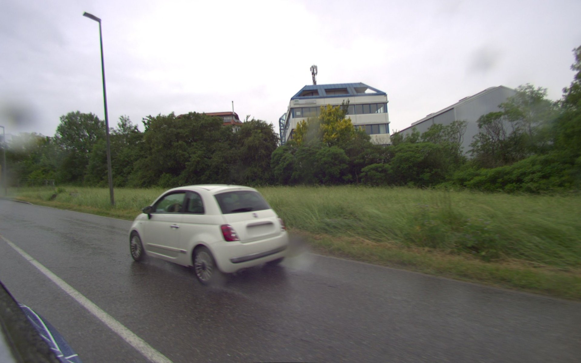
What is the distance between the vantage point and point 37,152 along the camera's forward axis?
69811mm

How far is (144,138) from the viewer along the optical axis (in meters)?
44.3

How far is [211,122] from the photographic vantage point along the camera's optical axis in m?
36.9

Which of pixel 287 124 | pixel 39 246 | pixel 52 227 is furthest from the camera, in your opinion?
pixel 287 124

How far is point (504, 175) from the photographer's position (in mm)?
22728

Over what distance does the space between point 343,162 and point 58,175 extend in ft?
178

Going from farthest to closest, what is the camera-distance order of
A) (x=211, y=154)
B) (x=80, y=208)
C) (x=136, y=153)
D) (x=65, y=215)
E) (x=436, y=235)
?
(x=136, y=153)
(x=211, y=154)
(x=80, y=208)
(x=65, y=215)
(x=436, y=235)

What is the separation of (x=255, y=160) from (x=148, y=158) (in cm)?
1402

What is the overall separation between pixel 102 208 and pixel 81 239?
858 cm

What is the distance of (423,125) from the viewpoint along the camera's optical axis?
2237 inches

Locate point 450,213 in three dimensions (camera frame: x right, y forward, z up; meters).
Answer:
(3.51, 6.43, -0.68)

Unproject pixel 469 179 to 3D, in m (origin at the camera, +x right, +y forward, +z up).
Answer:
(14.85, 24.38, 0.06)

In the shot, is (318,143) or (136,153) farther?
(136,153)

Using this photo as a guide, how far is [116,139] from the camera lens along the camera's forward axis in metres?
51.0

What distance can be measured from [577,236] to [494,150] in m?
31.4

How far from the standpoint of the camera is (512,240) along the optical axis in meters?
5.07

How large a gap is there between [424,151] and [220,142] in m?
25.6

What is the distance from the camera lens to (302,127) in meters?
37.3

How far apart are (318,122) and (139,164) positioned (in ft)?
77.4

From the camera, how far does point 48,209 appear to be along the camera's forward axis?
21.4 m

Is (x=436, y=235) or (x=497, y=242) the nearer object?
(x=497, y=242)

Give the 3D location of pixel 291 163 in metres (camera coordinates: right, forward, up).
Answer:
(0.55, 31.43, 1.71)

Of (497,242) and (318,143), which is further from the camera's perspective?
(318,143)
